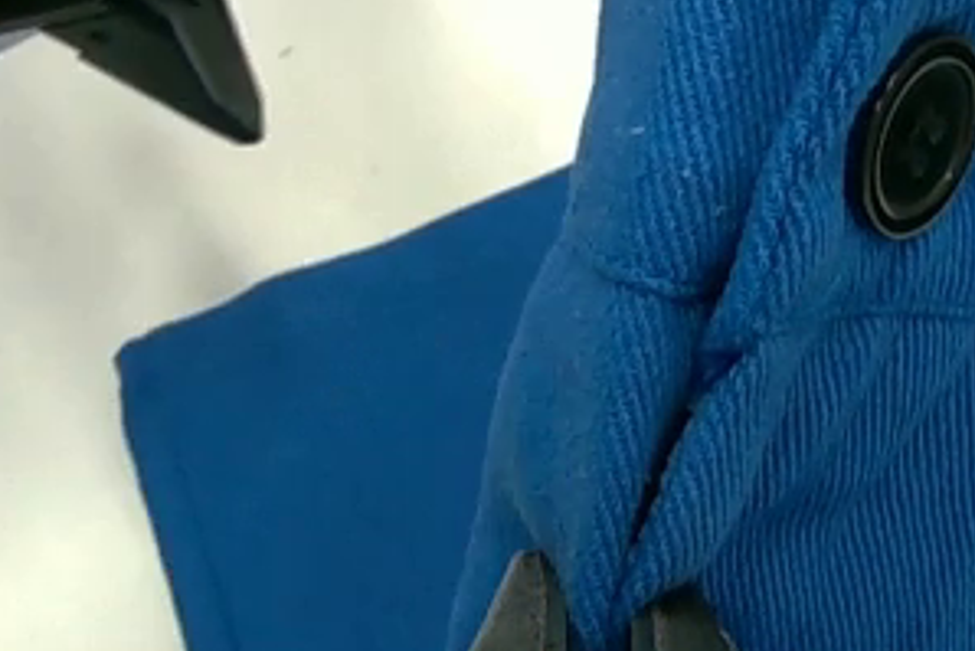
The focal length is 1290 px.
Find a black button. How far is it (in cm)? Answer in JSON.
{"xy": [914, 139], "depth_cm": 12.8}
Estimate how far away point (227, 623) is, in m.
0.363
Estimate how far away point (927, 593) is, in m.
0.152
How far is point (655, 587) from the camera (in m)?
0.124
